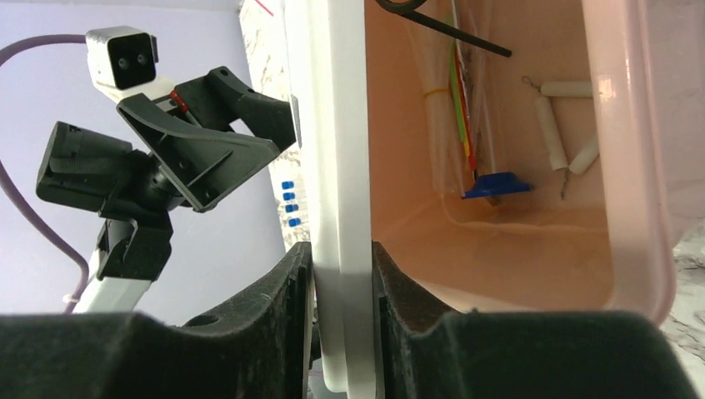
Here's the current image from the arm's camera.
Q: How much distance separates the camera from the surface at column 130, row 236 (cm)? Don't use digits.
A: thirty-six centimetres
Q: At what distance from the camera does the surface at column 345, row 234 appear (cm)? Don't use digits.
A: eleven centimetres
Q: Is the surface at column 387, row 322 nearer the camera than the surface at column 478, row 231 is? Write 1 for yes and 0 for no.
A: 1
